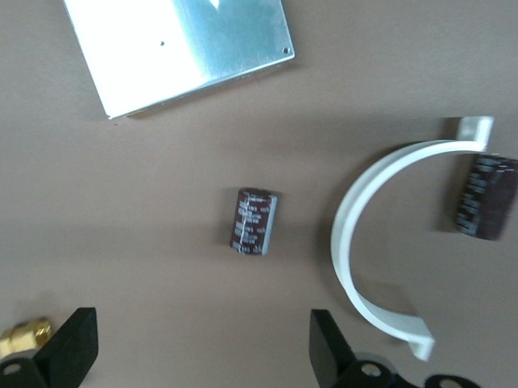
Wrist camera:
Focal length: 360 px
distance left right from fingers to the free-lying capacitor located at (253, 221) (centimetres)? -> right: 3.0 cm
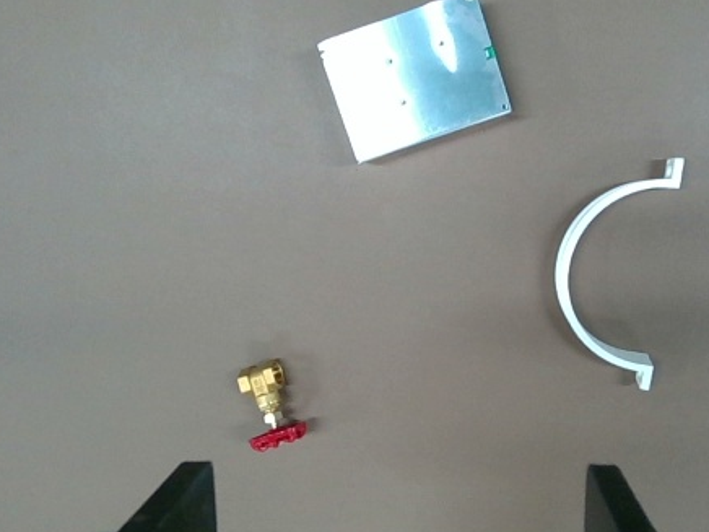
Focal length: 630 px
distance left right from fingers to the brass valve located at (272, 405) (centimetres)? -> left: 14.0 cm
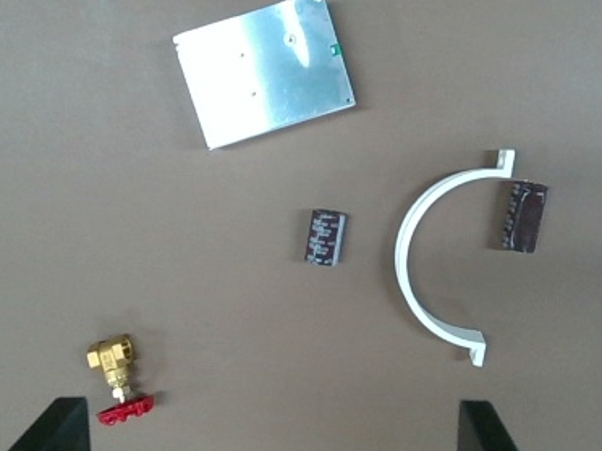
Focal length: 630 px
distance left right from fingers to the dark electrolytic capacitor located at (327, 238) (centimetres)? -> right: 2.3 cm
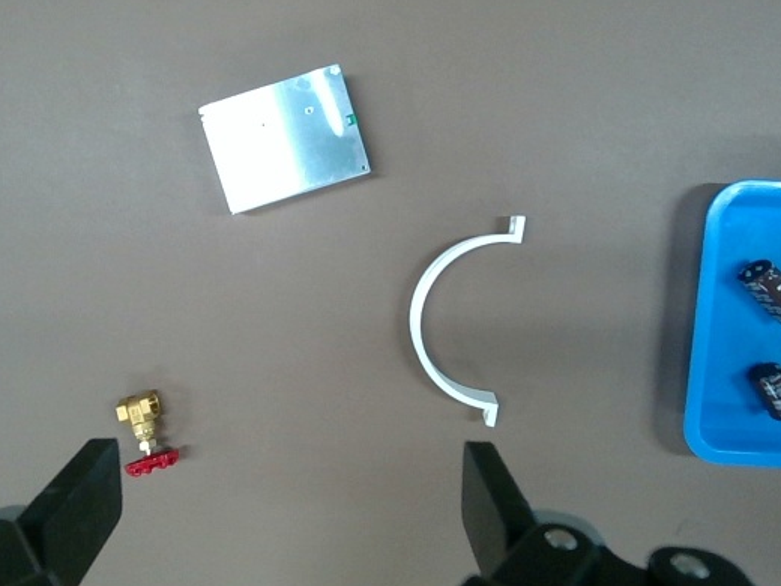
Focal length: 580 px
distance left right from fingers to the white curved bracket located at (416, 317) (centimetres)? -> right: 9.2 cm
